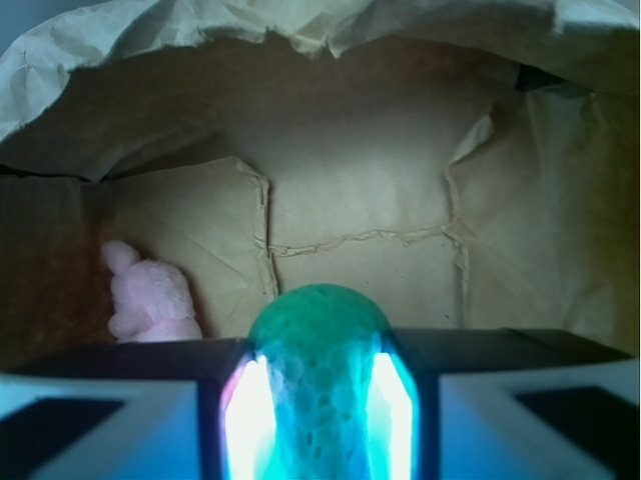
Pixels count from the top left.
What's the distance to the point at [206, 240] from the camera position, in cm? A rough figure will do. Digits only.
19

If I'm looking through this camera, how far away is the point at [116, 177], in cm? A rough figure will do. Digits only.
19

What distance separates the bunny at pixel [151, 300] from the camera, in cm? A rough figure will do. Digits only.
16

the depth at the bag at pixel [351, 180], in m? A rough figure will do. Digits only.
0.18

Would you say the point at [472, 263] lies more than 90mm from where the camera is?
Yep.

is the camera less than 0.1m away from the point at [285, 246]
Nope.

